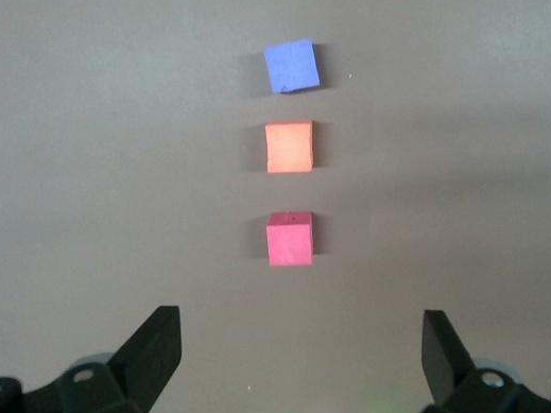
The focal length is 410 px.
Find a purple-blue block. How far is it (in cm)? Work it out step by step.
Location: (290, 61)
Edges: (287, 43), (297, 90)
Size in the image = √((297 − 287)² + (90 − 43)²) = 48 px
True size ≈ 5.9 cm
Distance from the camera = focal length × true size ÷ size in the image = 410 × 5.9 ÷ 48 = 50.4 cm
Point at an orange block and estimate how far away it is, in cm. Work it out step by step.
Location: (288, 138)
Edges: (288, 122), (290, 171)
Size in the image = √((290 − 288)² + (171 − 122)²) = 49 px
True size ≈ 6.5 cm
Distance from the camera = focal length × true size ÷ size in the image = 410 × 6.5 ÷ 49 = 54.4 cm
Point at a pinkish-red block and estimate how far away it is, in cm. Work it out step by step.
Location: (288, 228)
Edges: (288, 211), (290, 264)
Size in the image = √((290 − 288)² + (264 − 211)²) = 53 px
True size ≈ 7.7 cm
Distance from the camera = focal length × true size ÷ size in the image = 410 × 7.7 ÷ 53 = 59.6 cm
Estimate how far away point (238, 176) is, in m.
0.610
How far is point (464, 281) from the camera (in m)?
0.648
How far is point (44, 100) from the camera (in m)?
0.583
